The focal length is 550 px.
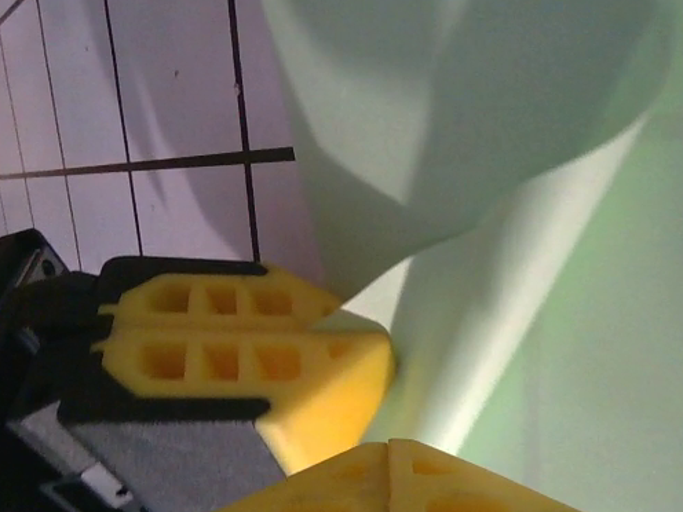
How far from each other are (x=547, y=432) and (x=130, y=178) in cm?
21.2

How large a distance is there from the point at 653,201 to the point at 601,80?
0.071 ft

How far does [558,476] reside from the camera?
0.105 meters

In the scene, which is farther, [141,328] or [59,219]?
[59,219]

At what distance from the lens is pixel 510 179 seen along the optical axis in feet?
0.340

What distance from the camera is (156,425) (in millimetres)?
102

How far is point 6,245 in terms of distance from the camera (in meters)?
0.155

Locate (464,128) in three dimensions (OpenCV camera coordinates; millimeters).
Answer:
(25, -26, 110)

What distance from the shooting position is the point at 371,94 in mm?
128

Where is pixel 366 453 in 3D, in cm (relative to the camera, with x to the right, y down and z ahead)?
(0.4, 3.1, 8.4)

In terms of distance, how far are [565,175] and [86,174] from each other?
269mm

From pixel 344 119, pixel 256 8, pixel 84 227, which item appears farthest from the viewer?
pixel 84 227

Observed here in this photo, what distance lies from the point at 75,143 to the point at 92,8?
7.9 cm

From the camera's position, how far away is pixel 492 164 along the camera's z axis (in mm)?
106

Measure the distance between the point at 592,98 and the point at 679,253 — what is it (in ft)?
0.096

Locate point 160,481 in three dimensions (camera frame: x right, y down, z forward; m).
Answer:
(-0.036, 0.045, 0.110)

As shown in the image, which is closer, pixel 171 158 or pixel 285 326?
pixel 285 326

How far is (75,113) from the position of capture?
293 mm

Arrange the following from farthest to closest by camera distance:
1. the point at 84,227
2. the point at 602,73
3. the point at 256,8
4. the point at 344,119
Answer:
the point at 84,227 > the point at 256,8 > the point at 344,119 > the point at 602,73

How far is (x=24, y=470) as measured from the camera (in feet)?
0.371

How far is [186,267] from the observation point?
0.140 metres

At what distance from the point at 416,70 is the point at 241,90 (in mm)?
71

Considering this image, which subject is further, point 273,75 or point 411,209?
point 273,75
